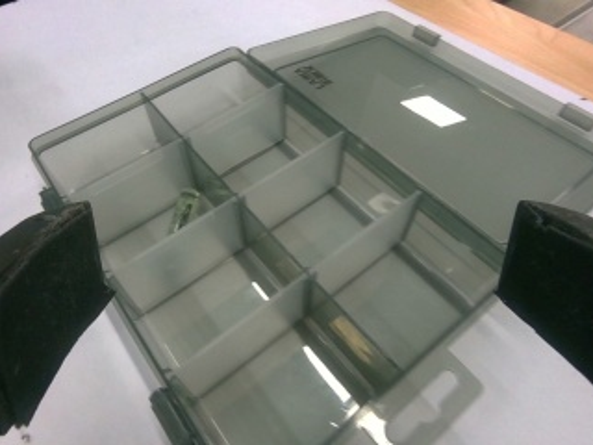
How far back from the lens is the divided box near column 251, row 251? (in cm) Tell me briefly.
Close to 20.5 cm.
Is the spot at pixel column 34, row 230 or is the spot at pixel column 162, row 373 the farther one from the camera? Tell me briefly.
The spot at pixel column 162, row 373 is farther.
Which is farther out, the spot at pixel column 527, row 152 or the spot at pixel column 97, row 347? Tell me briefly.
Probably the spot at pixel column 527, row 152.
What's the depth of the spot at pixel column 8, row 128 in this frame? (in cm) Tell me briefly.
The depth is 26.4 cm.
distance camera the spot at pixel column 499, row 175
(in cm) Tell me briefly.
About 23.9 cm from the camera.
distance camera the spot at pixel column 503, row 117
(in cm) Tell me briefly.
It's roughly 26.6 cm from the lens.
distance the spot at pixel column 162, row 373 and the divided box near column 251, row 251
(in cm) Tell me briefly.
approx 8.3 cm
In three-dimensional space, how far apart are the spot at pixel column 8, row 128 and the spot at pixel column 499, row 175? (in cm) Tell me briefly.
Straight line: 31.8 cm.
